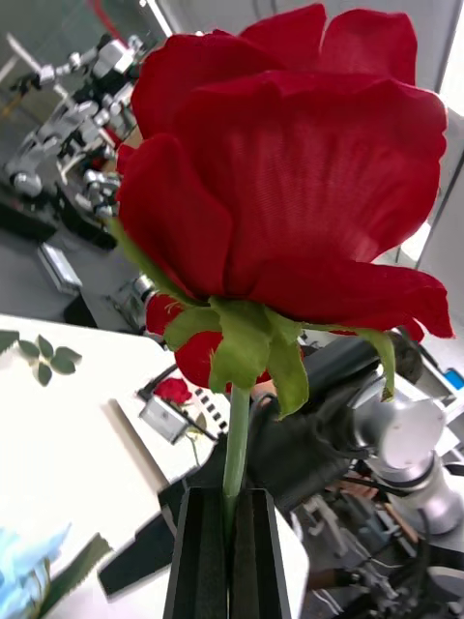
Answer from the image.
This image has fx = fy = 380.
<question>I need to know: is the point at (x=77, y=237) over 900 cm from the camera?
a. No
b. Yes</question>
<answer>a</answer>
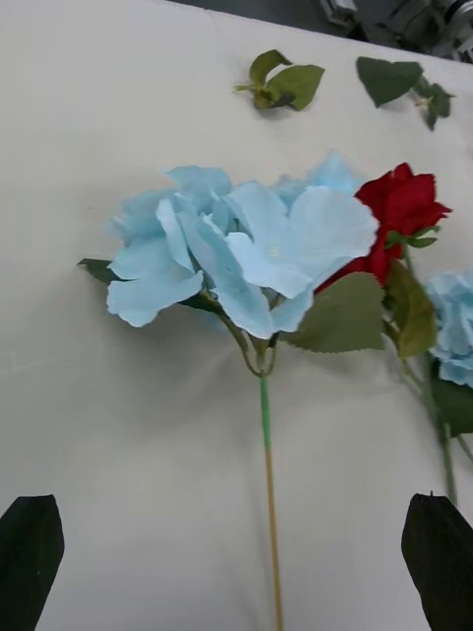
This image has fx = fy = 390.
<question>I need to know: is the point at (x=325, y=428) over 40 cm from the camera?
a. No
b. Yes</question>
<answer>a</answer>
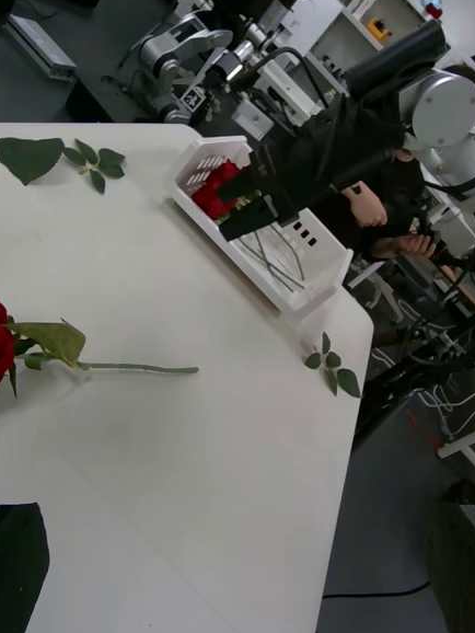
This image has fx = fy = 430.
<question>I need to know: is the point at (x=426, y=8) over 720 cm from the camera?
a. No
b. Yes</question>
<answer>a</answer>
